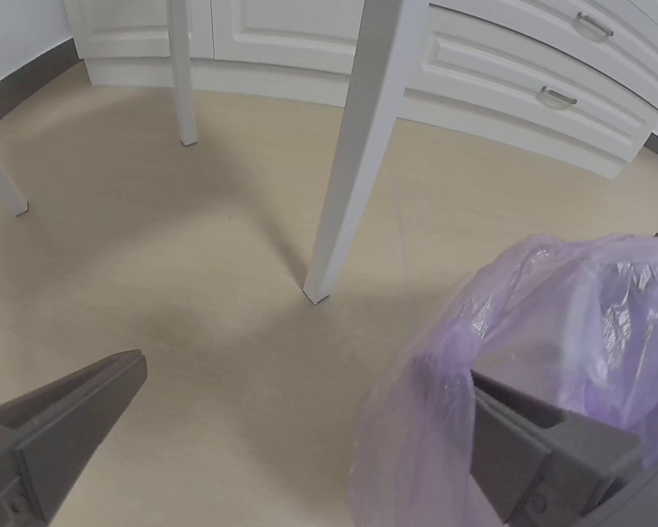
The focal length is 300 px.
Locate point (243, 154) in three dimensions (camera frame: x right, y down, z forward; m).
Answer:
(-0.148, -0.191, 0.481)

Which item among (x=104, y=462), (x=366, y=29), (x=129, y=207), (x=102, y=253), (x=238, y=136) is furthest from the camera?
(x=238, y=136)

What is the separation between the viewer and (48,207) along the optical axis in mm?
335

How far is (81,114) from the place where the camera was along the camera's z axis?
47.1 centimetres

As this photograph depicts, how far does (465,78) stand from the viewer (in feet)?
1.783

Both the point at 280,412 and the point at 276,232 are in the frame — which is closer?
the point at 280,412

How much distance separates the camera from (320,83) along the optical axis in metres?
0.583

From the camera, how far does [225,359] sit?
0.296m

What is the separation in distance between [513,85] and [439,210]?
1.248 feet

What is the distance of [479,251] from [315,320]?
0.945 feet

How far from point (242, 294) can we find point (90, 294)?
194 millimetres

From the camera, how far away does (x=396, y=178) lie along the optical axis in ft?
1.696

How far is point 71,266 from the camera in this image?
0.989ft

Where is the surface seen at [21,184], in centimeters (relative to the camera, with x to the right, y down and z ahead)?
(-55.1, -12.2, 34.2)

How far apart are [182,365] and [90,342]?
0.374 ft

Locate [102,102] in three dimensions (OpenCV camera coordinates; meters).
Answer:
(-0.539, -0.378, 0.509)

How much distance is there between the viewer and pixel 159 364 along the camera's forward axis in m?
0.275

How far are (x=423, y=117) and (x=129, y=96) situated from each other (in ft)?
2.375

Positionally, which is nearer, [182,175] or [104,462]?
[104,462]

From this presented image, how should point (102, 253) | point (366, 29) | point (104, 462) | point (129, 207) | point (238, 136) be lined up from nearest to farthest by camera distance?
point (366, 29) → point (104, 462) → point (102, 253) → point (129, 207) → point (238, 136)

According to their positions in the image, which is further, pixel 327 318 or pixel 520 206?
pixel 520 206

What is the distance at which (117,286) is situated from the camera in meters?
0.306

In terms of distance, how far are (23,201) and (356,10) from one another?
69.4 cm
